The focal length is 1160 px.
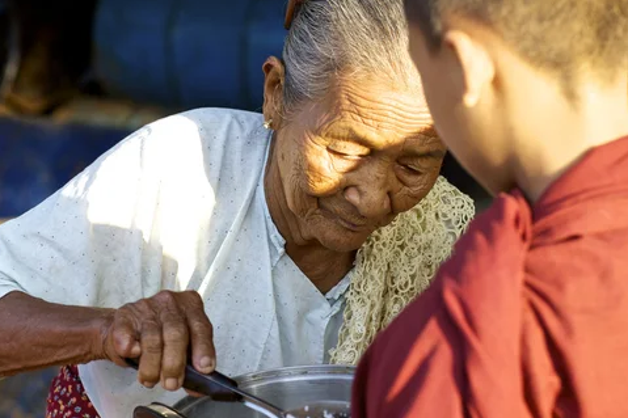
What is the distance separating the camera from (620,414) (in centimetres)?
112

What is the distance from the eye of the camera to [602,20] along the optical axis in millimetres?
1164

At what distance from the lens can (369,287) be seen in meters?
2.14

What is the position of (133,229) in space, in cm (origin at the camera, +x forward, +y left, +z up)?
(200, 31, -4)

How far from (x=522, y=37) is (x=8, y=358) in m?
1.09

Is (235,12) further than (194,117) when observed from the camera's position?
Yes

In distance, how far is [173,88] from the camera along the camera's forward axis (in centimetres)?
492

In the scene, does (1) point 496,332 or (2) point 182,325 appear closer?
(1) point 496,332

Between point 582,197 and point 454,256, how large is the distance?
14 cm

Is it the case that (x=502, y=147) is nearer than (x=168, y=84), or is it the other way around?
(x=502, y=147)

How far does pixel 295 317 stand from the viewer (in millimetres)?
2120

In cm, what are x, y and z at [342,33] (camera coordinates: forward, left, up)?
(185, -5, 28)

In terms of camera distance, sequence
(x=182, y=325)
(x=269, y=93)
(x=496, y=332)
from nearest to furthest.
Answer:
1. (x=496, y=332)
2. (x=182, y=325)
3. (x=269, y=93)

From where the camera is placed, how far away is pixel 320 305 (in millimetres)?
2148

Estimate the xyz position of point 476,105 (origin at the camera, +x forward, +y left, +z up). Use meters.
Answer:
(1.21, -0.17, 0.11)

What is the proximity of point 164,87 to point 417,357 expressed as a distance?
3.95 metres

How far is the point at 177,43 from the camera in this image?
16.0 ft

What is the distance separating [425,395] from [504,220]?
7.5 inches

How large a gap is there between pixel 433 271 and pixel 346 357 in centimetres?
26

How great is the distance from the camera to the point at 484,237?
1147 millimetres

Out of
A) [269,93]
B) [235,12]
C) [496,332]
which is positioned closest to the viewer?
[496,332]

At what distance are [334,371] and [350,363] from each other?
0.30m

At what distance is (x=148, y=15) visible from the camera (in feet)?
16.2
